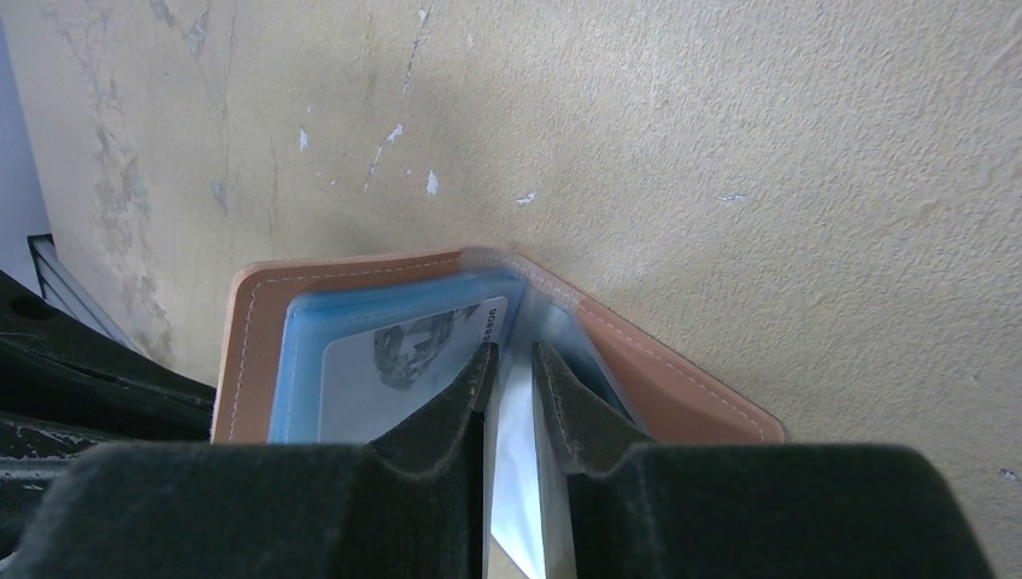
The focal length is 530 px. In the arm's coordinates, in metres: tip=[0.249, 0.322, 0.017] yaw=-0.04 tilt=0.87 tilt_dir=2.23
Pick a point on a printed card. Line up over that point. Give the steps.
Printed card: pixel (398, 362)
Going straight down, the gripper lands at: (522, 348)
Error right in the image ≈ -0.008 m
Error up in the image ≈ 0.007 m (measured parallel to the ground, though from here the point appears below the landing spot)
Image right, in the arm's axes = (cos(yaw), sin(yaw)) = (cos(-0.04), sin(-0.04)) = (0.999, -0.040)
Image up, in the arm's axes = (-sin(yaw), cos(yaw)) = (0.040, 0.999)
Move = error right × image right + error up × image up = -0.008 × (0.999, -0.040) + 0.007 × (0.040, 0.999) = (-0.008, 0.007) m
Goal = tip + move = (0.249, 0.322) + (-0.008, 0.007) = (0.241, 0.329) m
Length of the move = √((-0.008)² + 0.007²) = 0.011 m
Lined up before the move (within 0.02 m)? 0.011 < 0.02, so yes
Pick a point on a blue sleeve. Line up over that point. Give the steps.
Blue sleeve: pixel (301, 362)
Going straight down, the gripper lands at: (522, 348)
Error right in the image ≈ -0.010 m
Error up in the image ≈ 0.014 m (measured parallel to the ground, though from here the point appears below the landing spot)
Image right, in the arm's axes = (cos(yaw), sin(yaw)) = (cos(-0.04), sin(-0.04)) = (0.999, -0.040)
Image up, in the arm's axes = (-sin(yaw), cos(yaw)) = (0.040, 0.999)
Move = error right × image right + error up × image up = -0.010 × (0.999, -0.040) + 0.014 × (0.040, 0.999) = (-0.009, 0.014) m
Goal = tip + move = (0.249, 0.322) + (-0.009, 0.014) = (0.240, 0.336) m
Length of the move = √((-0.009)² + 0.014²) = 0.017 m
Lined up before the move (within 0.02 m)? 0.017 < 0.02, so yes
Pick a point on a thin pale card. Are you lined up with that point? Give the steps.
Thin pale card: pixel (518, 483)
Going straight down, the gripper lands at: (522, 348)
Error right in the image ≈ -0.001 m
Error up in the image ≈ -0.045 m
Image right, in the arm's axes = (cos(yaw), sin(yaw)) = (cos(-0.04), sin(-0.04)) = (0.999, -0.040)
Image up, in the arm's axes = (-sin(yaw), cos(yaw)) = (0.040, 0.999)
Move = error right × image right + error up × image up = -0.001 × (0.999, -0.040) + (-0.045) × (0.040, 0.999) = (-0.003, -0.045) m
Goal = tip + move = (0.249, 0.322) + (-0.003, -0.045) = (0.246, 0.277) m
Length of the move = √((-0.003)² + (-0.045)²) = 0.045 m
Lined up (within 0.02 m)? 0.045 ≥ 0.02, so no
